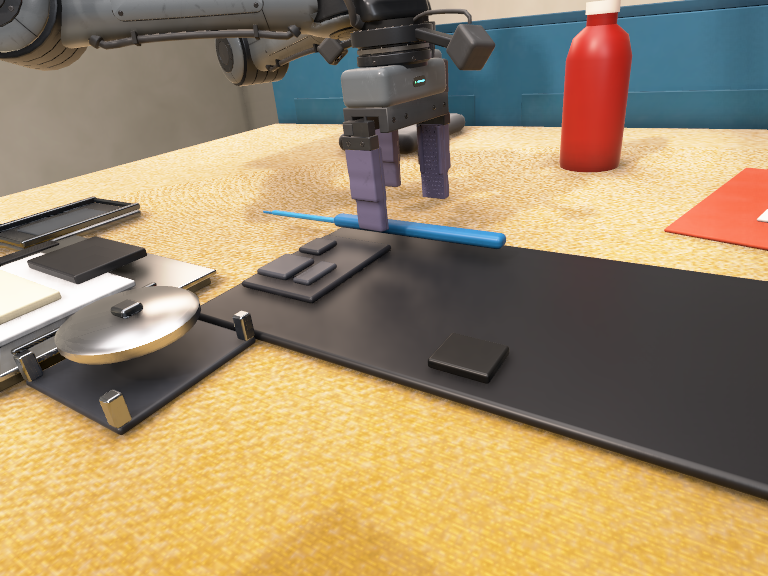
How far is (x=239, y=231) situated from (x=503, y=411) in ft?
1.385

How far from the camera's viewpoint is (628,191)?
61.2cm

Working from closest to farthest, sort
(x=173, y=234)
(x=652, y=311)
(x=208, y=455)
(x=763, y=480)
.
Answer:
(x=763, y=480)
(x=208, y=455)
(x=652, y=311)
(x=173, y=234)

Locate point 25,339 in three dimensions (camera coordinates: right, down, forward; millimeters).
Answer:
(-265, 38, 381)

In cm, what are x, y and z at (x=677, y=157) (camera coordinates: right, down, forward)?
(41.5, -18.4, 72.8)

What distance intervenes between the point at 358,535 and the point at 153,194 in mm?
717

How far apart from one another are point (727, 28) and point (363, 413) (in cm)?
90.6

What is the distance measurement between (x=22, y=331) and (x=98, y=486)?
0.184 meters

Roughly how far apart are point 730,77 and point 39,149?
8.795ft

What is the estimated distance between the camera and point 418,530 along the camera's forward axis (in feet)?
0.733

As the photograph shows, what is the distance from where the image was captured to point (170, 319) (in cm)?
33.1

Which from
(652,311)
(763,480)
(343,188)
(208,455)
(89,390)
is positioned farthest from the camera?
(343,188)

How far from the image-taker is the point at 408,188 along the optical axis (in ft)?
2.314

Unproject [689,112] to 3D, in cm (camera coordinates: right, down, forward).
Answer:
(52.8, -30.3, 89.1)

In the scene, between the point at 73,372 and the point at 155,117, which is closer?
the point at 73,372

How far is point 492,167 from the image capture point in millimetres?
767

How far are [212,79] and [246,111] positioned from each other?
313 millimetres

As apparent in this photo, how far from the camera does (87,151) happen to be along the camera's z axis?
257.7cm

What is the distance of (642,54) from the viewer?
35.22 inches

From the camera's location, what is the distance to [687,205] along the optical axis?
1.813 feet

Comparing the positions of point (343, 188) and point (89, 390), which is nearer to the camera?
point (89, 390)

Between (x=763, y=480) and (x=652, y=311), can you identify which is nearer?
(x=763, y=480)

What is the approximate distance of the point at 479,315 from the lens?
367 mm
